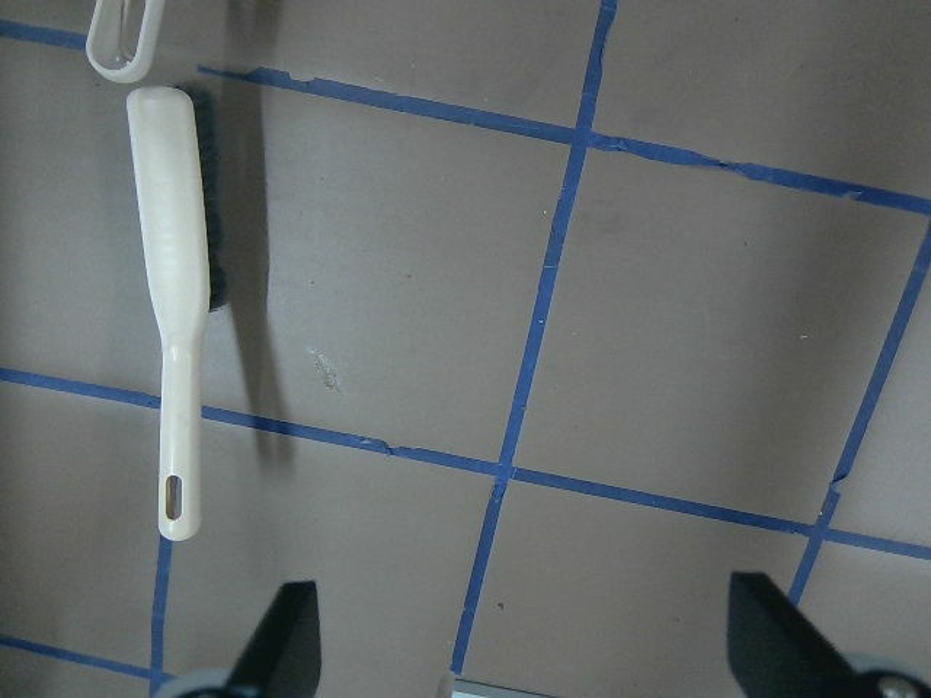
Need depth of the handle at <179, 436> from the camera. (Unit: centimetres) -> 43.3 cm
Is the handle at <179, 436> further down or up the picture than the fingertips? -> Up
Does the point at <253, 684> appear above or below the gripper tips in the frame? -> Below
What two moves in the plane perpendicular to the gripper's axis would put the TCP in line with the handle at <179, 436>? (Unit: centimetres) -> Left: 19.8 cm / down: 2.9 cm
